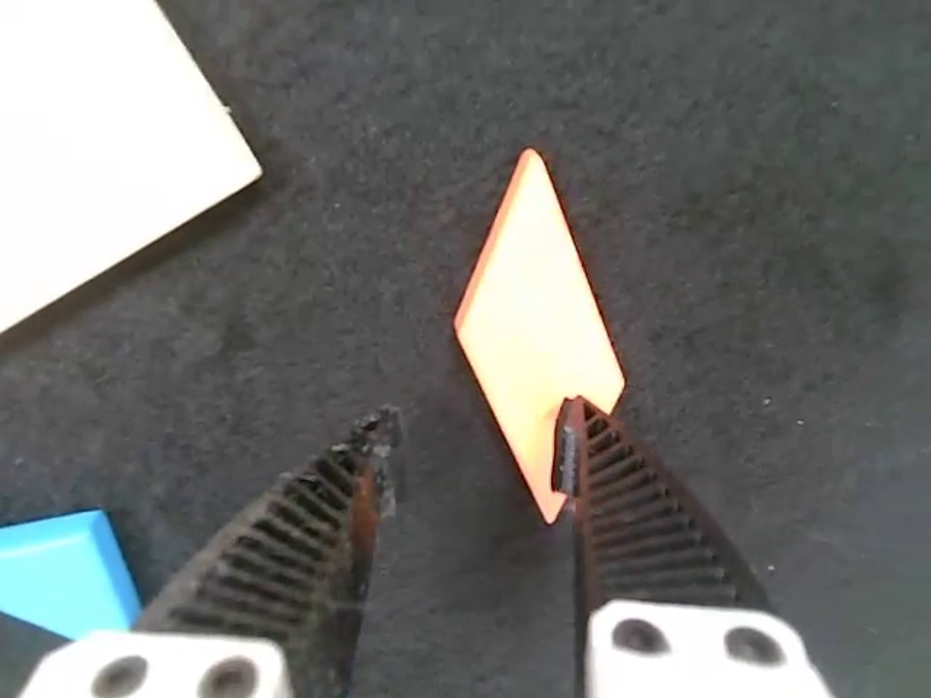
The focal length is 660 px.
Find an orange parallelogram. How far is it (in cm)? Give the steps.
Pixel: (538, 327)
Opposite edges: (468, 362), (599, 313)
Apparent size = sqrt((599 - 468)^2 + (362 - 313)^2) = 140 px
Physical size: about 2.9 cm
Distance from the camera = focal length * physical size / apparent size = 660 * 2.9 / 140 = 13.7 cm
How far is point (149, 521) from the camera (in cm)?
13.6
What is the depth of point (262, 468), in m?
0.136
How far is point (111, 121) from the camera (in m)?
0.106
